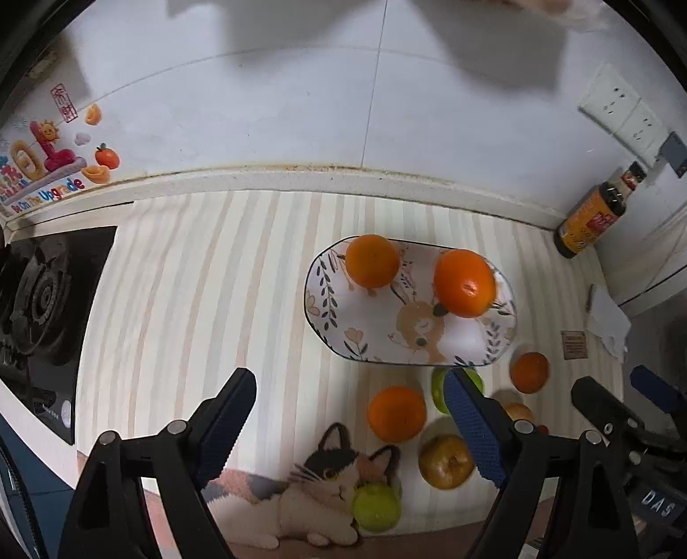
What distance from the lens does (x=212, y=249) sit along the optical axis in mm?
349

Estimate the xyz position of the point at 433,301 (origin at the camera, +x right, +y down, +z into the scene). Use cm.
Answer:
(11.2, 2.7, 32.5)

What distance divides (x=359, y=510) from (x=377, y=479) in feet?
0.162

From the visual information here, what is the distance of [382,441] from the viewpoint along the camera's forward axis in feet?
0.850

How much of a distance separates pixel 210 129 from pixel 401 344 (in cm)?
36.9

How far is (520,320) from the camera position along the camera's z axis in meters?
0.328

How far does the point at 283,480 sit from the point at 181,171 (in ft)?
1.504

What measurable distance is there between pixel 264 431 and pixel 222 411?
0.221m

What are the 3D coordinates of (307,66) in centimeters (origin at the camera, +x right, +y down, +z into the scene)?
(-3.9, -22.8, 22.3)

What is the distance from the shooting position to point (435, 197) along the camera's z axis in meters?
0.391

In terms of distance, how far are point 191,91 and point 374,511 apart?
50.3 centimetres

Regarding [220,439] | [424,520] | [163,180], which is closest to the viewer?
[220,439]

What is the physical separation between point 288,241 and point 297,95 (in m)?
0.191

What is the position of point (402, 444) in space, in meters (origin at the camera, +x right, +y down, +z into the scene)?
(0.065, 0.182, 0.257)

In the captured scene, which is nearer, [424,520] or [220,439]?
[220,439]

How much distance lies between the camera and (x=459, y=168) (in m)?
0.344

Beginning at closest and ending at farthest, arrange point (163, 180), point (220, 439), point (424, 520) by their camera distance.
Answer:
1. point (220, 439)
2. point (424, 520)
3. point (163, 180)

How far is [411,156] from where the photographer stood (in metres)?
0.339

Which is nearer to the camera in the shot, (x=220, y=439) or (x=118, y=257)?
(x=220, y=439)

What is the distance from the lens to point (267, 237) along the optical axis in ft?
1.181

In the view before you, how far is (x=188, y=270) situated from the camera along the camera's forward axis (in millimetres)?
333

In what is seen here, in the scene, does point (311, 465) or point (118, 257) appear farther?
point (118, 257)

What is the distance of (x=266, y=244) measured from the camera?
1.166ft
